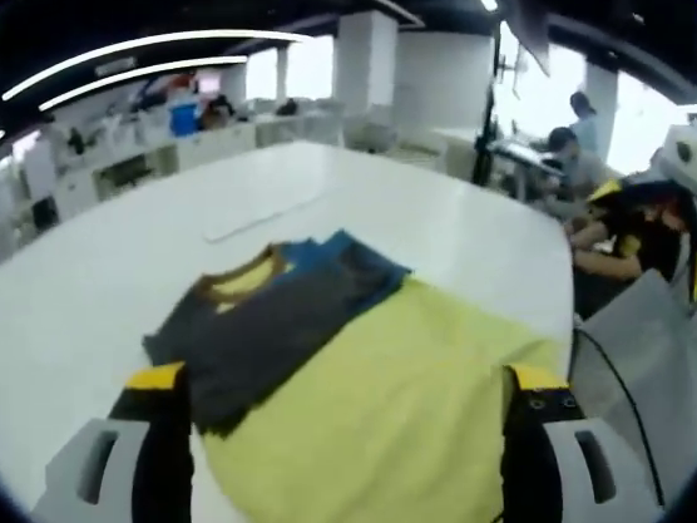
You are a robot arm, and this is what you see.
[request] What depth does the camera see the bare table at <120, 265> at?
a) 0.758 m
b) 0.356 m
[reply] b
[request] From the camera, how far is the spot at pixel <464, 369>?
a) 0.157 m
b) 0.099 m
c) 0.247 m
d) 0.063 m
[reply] c
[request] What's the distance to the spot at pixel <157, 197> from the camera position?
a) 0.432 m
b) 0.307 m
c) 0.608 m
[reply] c
